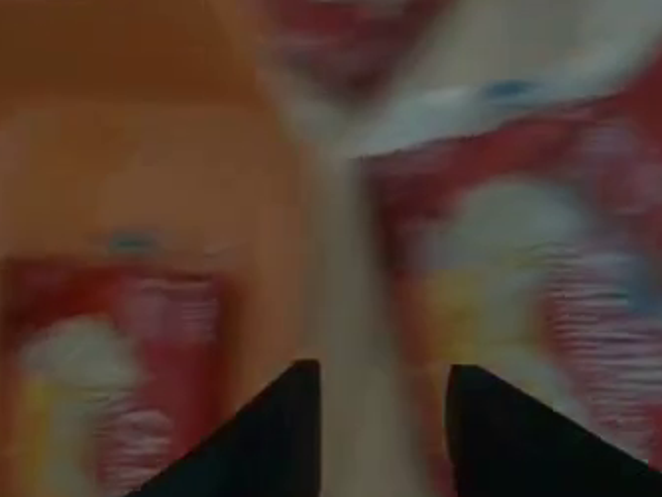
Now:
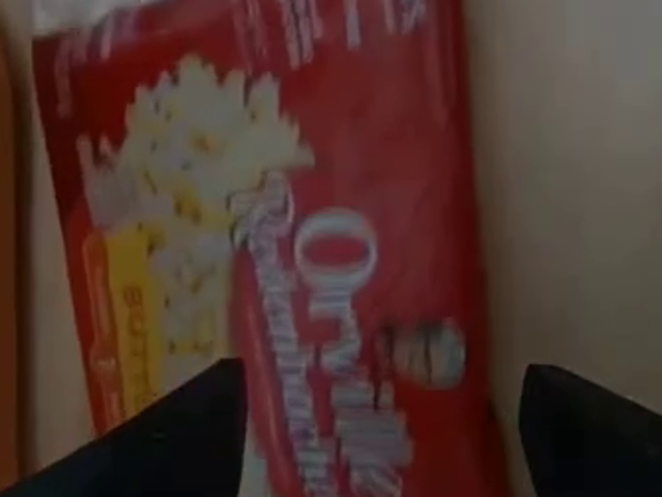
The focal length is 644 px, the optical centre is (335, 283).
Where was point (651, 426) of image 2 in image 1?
on the gripper
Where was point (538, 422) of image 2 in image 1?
on the gripper
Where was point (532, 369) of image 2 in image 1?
on the gripper
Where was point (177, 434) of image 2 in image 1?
on the gripper
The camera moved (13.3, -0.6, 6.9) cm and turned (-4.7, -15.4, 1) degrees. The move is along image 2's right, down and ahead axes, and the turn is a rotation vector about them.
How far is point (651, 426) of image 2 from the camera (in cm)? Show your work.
In image 1: it moves with the camera, so can't triangulate
Estimated depth: about 7.9 cm
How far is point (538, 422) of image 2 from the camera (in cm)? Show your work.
In image 1: it moves with the camera, so can't triangulate
Estimated depth: about 9.8 cm
